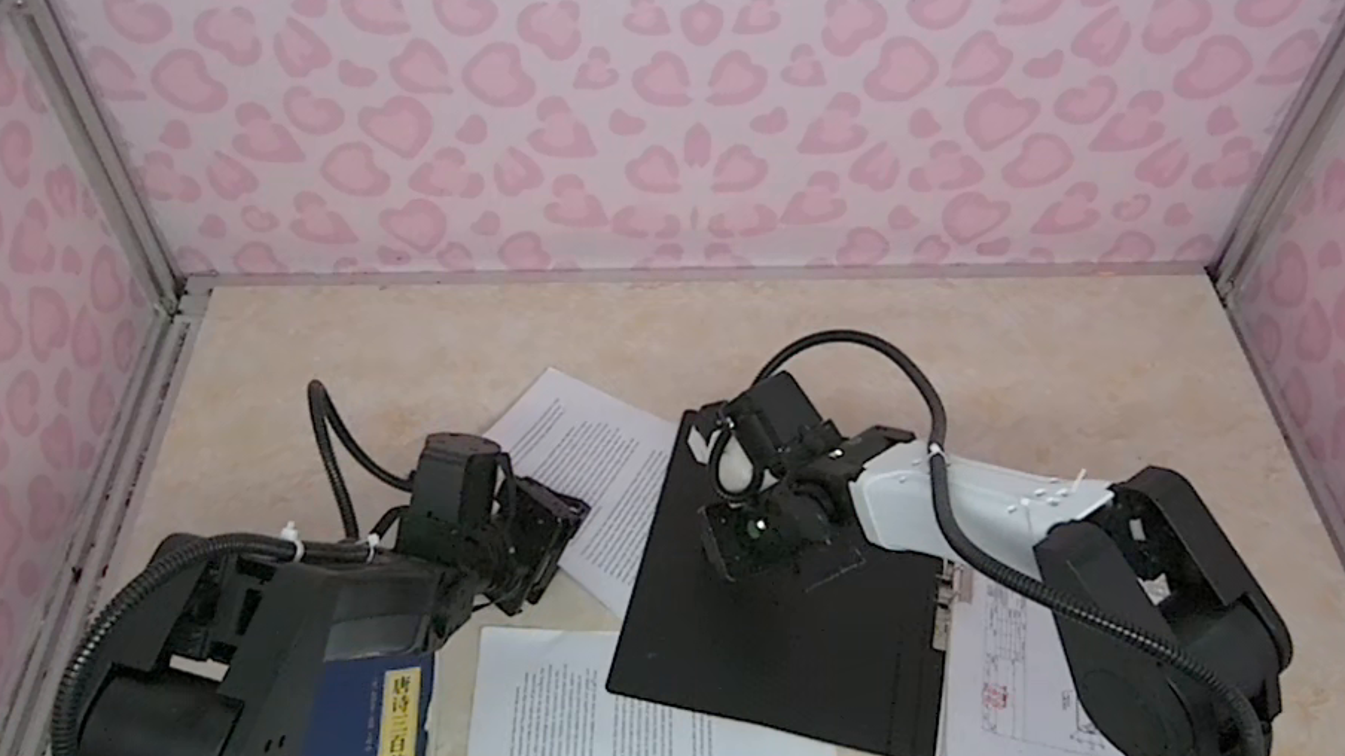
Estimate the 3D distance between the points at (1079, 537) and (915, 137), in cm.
66.3
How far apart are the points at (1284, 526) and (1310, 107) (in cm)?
40.5
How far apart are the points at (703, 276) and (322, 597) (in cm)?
77.9
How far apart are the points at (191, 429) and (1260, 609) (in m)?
0.958
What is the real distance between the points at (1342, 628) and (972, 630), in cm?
32.8
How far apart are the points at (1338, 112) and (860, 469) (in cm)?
69.0
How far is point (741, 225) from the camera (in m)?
1.222
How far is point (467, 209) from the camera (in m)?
1.196
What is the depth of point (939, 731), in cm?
89.6
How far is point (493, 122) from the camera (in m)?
1.116
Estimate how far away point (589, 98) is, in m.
1.097
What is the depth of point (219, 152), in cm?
114.5
